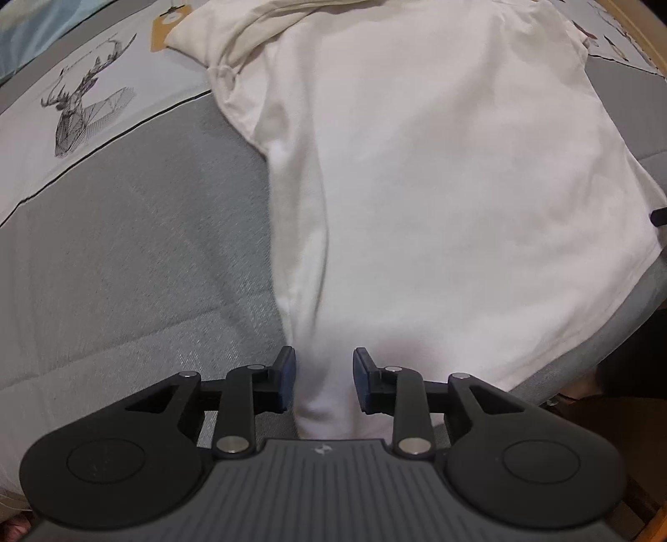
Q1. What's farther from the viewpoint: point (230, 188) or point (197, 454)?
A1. Point (230, 188).

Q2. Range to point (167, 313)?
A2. Roughly 0.217 m.

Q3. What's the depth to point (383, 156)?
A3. Roughly 0.228 m.

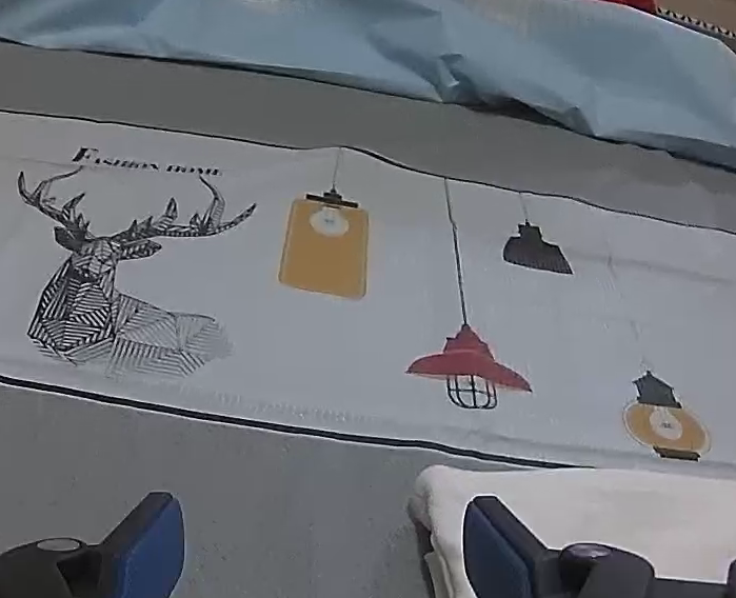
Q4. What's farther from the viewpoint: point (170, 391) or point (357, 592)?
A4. Point (170, 391).

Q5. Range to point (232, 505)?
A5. Roughly 0.384 m.

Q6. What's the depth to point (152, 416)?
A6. Roughly 0.421 m.

